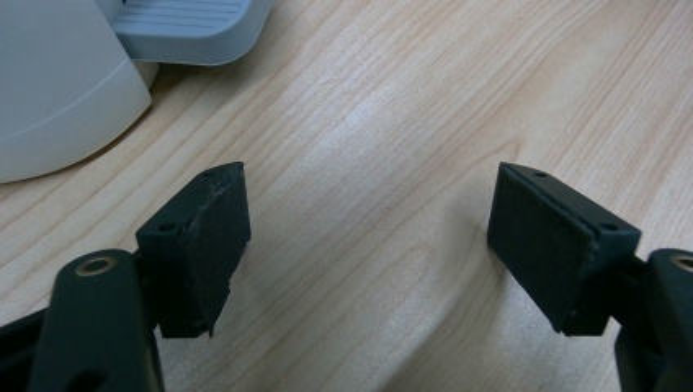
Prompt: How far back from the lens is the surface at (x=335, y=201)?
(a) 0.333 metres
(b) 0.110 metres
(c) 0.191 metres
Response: (b) 0.110 metres

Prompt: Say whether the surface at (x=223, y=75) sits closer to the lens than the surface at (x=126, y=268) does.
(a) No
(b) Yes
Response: (a) No

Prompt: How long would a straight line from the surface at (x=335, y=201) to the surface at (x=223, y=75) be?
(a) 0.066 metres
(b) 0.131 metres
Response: (a) 0.066 metres

